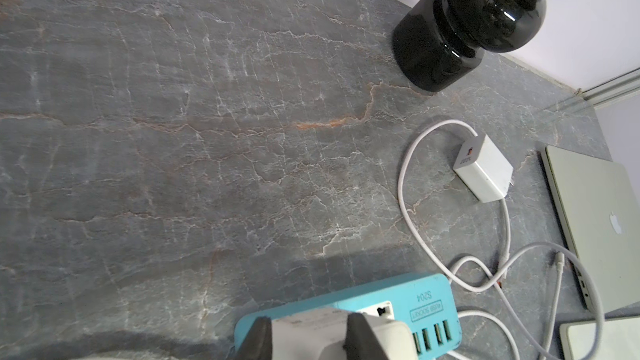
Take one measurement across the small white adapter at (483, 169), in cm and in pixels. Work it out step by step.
Real span ~ 5.1 cm
Edges: (466, 184), (502, 154)
Span in pixels = sqrt((502 - 466)**2 + (184 - 154)**2) = 47 px
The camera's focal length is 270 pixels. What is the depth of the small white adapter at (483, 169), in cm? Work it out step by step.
Depth = focal length * real span / span in pixels = 270 * 5.1 / 47 = 29.3 cm
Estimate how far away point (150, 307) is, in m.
0.147
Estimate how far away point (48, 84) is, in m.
0.153
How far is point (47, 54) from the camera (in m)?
0.157
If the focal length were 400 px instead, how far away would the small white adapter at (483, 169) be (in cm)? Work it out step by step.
Depth = focal length * real span / span in pixels = 400 * 5.1 / 47 = 43.4 cm
